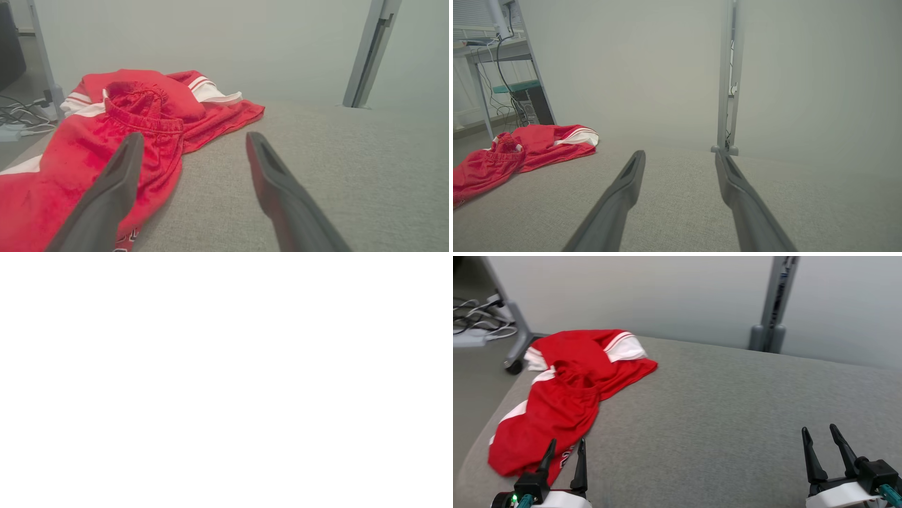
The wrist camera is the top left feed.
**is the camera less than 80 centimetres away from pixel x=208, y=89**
yes

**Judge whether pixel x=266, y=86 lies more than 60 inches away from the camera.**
no

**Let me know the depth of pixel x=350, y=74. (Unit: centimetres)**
75.3 centimetres from the camera.

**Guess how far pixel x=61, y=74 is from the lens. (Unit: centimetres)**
84.1 centimetres from the camera.

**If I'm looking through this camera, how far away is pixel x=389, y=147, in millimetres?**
Roughly 365 millimetres.

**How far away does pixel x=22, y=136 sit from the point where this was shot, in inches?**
Its depth is about 43.0 inches.

